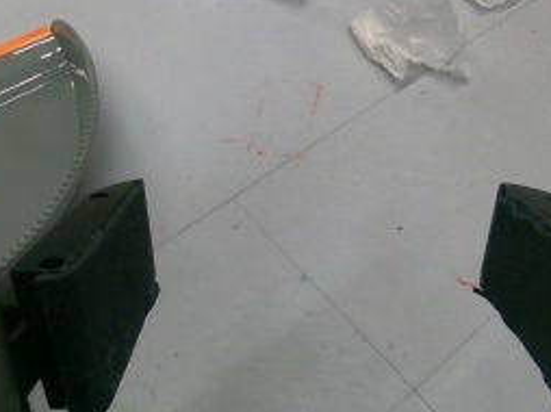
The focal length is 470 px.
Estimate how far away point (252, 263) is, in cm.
16.5
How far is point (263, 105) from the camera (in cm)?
20.1
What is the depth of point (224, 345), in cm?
15.1
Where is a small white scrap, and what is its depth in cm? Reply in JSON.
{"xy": [406, 31], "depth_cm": 21.5}
